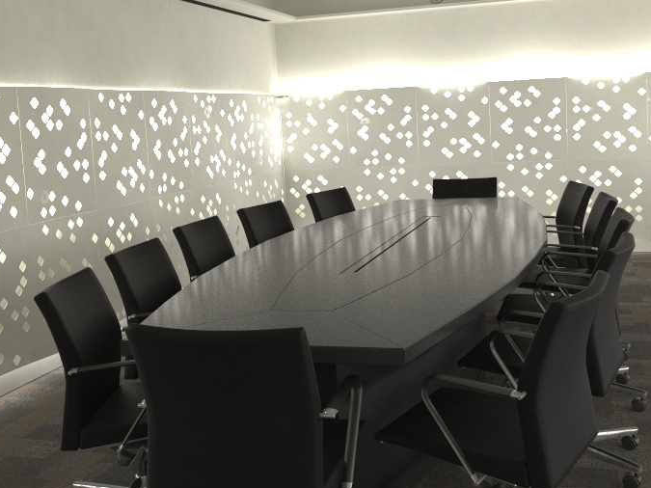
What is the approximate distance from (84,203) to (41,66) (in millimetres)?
744

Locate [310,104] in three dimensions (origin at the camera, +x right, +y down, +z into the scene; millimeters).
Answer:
(-135, -1216, 7408)

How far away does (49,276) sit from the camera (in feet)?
13.8

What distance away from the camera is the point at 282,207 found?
4635 millimetres

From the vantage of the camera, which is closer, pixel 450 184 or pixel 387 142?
pixel 450 184

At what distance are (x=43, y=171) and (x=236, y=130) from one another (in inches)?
92.2

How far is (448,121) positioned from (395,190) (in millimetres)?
729

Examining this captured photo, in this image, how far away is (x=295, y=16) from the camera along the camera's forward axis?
732 centimetres

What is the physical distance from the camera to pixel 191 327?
2.28 metres

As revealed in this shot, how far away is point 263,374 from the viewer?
1841 millimetres

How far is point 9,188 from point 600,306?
2660 millimetres

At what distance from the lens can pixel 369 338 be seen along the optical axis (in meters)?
2.07

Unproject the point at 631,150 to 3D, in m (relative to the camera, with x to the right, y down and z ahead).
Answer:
(2.36, -0.72, 6.56)

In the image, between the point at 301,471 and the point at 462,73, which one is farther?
the point at 462,73

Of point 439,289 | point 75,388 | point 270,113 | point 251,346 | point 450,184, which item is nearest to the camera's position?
point 251,346

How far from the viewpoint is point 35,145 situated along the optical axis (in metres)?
4.09

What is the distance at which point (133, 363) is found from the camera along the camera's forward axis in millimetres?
2317

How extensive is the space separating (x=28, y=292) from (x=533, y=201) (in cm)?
419

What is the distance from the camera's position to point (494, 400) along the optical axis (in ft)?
7.87

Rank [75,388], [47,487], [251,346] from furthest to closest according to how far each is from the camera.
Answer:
[47,487], [75,388], [251,346]

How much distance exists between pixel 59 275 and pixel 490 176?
12.5 feet

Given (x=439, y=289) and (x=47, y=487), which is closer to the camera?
(x=439, y=289)

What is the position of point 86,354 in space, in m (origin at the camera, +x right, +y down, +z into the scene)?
(-0.69, 0.32, 2.47)
